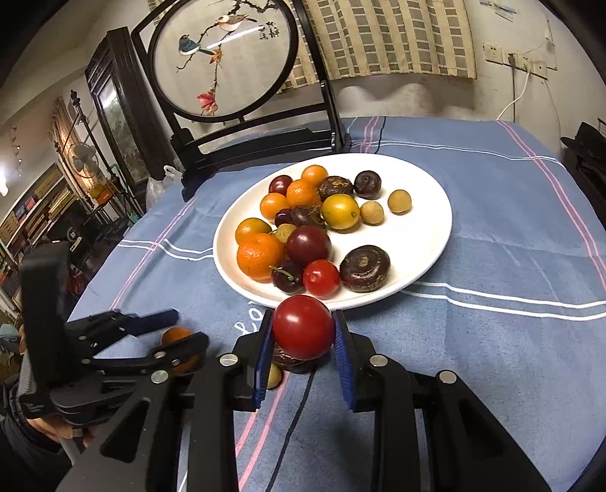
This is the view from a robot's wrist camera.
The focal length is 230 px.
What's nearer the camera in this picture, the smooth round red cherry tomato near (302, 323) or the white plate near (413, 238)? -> the smooth round red cherry tomato
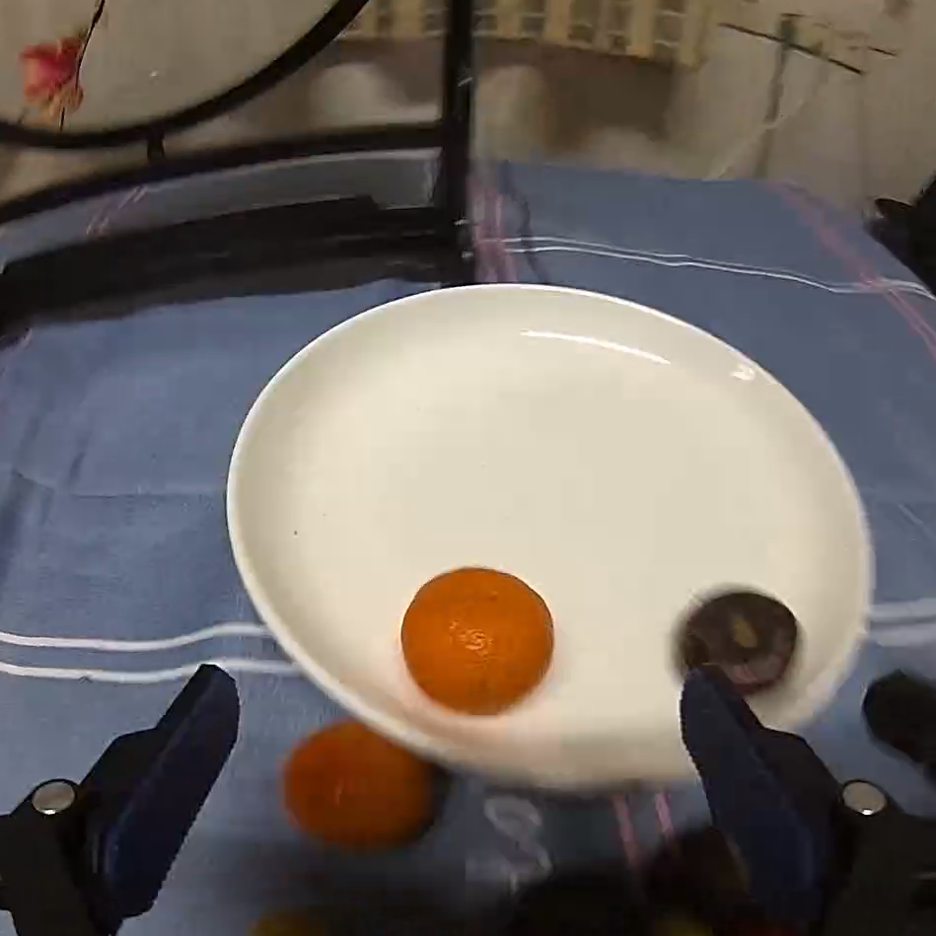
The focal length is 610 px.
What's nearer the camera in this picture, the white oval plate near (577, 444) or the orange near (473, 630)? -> the orange
